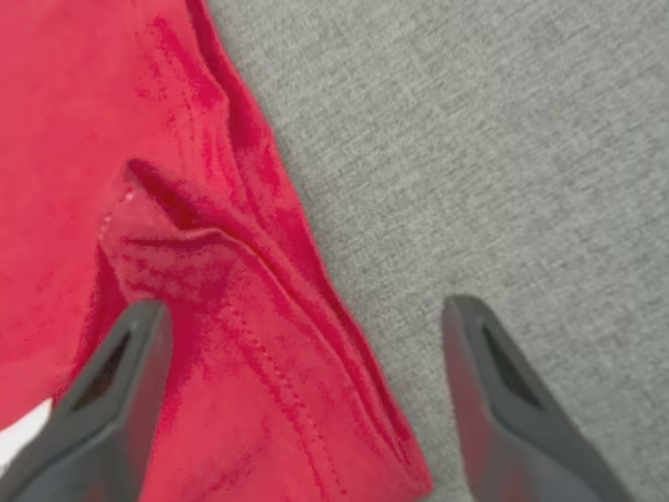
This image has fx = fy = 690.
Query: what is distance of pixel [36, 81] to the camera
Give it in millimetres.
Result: 185
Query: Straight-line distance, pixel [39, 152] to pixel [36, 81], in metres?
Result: 0.022
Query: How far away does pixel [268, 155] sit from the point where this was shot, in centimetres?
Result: 15.3
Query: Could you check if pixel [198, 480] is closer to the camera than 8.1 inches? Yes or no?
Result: Yes
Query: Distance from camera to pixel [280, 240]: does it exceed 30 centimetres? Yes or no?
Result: No
